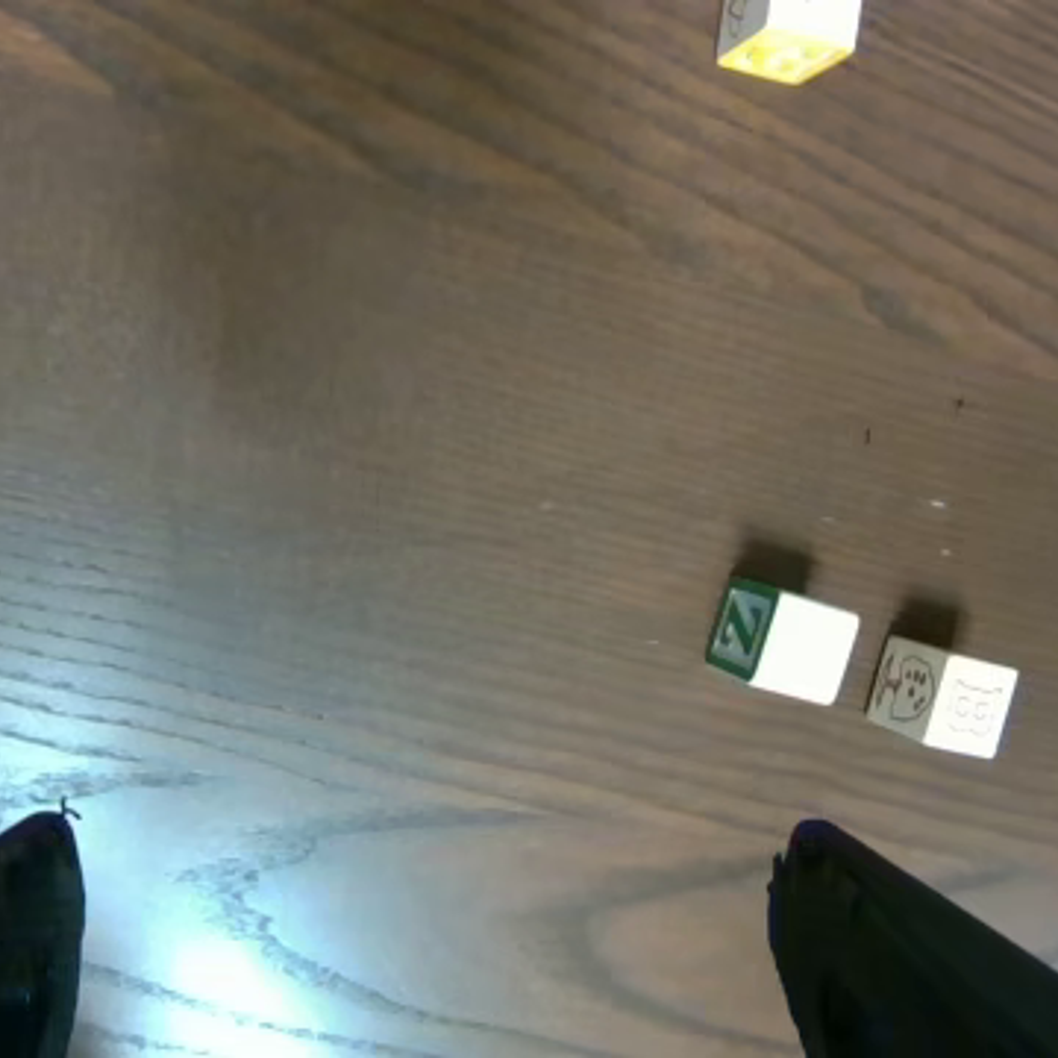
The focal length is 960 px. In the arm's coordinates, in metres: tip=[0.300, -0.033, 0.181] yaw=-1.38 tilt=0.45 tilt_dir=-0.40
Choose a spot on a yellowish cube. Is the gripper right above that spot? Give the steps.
Yellowish cube: at (812, 45)
Where the gripper would land: (256, 590)
Gap right in the picture ≈ 0.158 m
Gap up in the picture ≈ 0.160 m
Picture right, in the arm's axes = (cos(yaw), sin(yaw)) = (cos(-1.38), sin(-1.38)) = (0.190, -0.982)
Picture up, in the arm's axes = (-sin(yaw), cos(yaw)) = (0.982, 0.190)
Move = gap right · picture right + gap up · picture up = 0.158 · (0.190, -0.982) + 0.160 · (0.982, 0.190) = (0.187, -0.125) m
New position = tip + move = (0.300, -0.033) + (0.187, -0.125) = (0.487, -0.158) m
Distance to move = √(0.187² + (-0.125)²) = 0.225 m
Lined up (within 0.02 m)? 0.225 ≥ 0.02, so no
